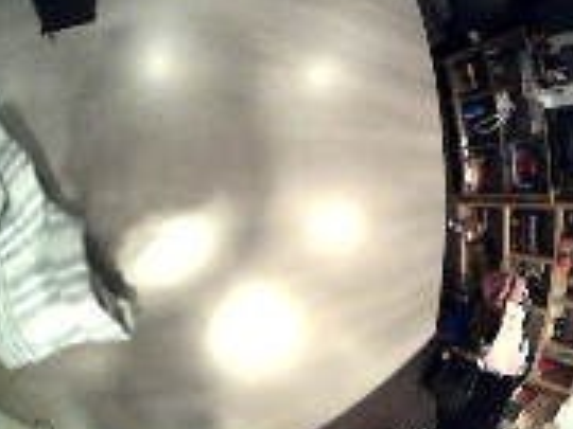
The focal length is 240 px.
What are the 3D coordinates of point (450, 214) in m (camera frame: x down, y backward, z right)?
(0.019, -1.677, 1.343)

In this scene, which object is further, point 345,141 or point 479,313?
point 479,313

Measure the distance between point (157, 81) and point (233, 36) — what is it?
3.90 inches

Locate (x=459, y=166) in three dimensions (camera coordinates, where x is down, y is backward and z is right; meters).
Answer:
(-0.378, -1.574, 1.387)

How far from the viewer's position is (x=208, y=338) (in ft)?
0.814

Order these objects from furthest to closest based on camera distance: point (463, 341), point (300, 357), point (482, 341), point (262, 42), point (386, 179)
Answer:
point (463, 341) > point (482, 341) > point (386, 179) > point (300, 357) > point (262, 42)

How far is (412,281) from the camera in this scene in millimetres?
357

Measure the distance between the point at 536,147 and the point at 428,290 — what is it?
5.745 feet

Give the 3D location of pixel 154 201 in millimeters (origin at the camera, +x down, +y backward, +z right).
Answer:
(-10, -224, -129)

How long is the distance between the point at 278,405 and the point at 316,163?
32.7cm

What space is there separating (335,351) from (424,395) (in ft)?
7.677

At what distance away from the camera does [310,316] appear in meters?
0.291

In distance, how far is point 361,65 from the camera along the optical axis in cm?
29.6

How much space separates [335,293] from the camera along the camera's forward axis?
303 millimetres

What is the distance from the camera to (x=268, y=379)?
0.275 metres

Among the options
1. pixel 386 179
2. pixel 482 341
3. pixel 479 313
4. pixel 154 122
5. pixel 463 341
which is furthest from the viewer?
pixel 463 341

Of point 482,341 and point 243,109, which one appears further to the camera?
point 482,341

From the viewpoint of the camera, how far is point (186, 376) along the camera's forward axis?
24.0 cm

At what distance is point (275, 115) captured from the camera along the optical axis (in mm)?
259

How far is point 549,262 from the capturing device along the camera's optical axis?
94.7 centimetres

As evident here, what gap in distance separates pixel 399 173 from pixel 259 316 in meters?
0.279

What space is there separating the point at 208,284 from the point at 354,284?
7.36 inches

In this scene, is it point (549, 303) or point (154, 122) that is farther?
point (549, 303)
